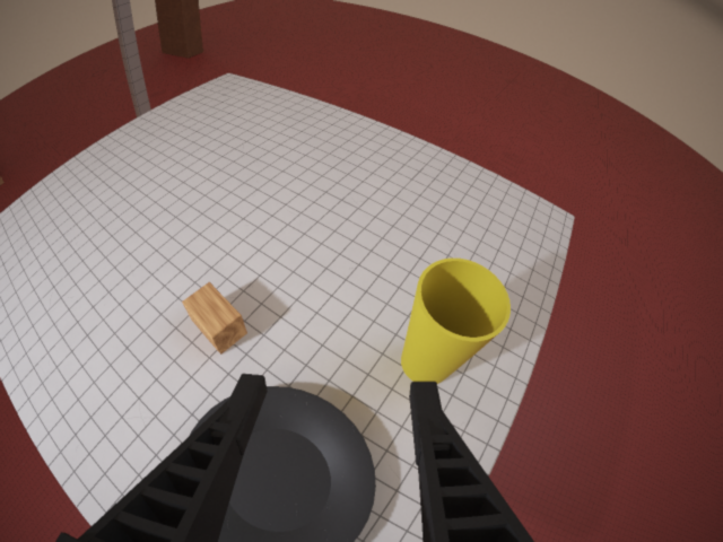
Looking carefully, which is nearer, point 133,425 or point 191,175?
point 133,425

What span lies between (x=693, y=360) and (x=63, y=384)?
75.64 inches

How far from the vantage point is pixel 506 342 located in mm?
358

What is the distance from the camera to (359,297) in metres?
0.376

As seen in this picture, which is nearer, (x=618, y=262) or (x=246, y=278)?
(x=246, y=278)

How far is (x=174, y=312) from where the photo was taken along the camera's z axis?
0.340m

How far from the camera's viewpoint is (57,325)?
1.005 ft

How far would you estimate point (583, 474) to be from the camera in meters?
0.802

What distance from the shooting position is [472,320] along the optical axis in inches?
11.64

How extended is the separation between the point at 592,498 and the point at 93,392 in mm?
1179

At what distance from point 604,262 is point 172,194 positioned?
1610 millimetres

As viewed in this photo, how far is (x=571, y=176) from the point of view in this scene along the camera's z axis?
174.2 centimetres

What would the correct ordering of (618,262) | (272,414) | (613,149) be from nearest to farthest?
(272,414), (618,262), (613,149)

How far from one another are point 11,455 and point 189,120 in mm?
1110

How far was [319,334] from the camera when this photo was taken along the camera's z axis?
1.132 ft

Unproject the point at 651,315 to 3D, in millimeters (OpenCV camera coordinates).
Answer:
(1233, 190, 1191)

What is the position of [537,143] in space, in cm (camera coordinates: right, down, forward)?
(105.6, -76.4, 191.4)
